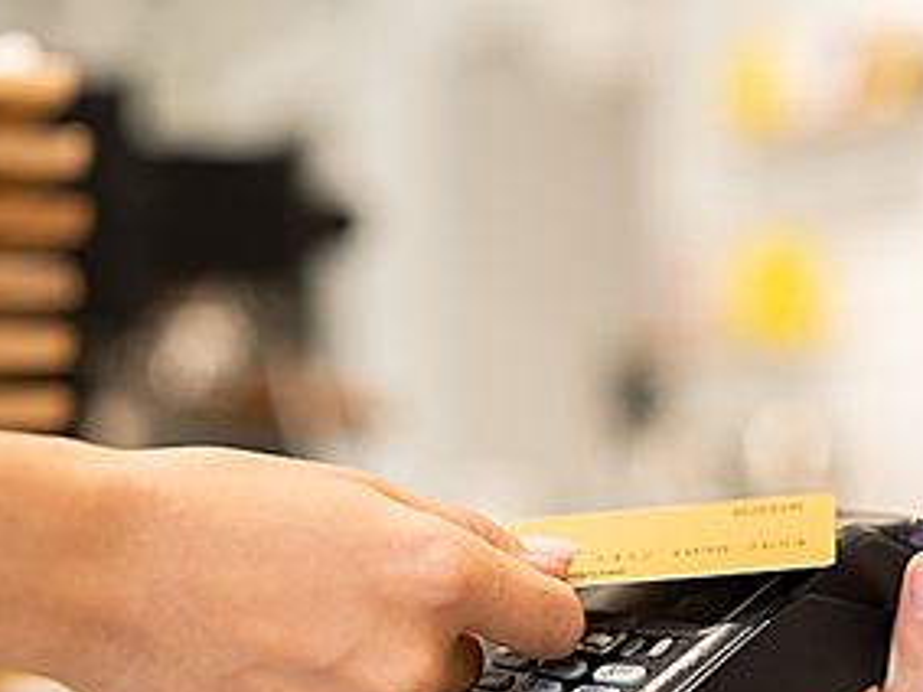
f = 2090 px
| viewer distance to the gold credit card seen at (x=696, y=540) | 486mm. |
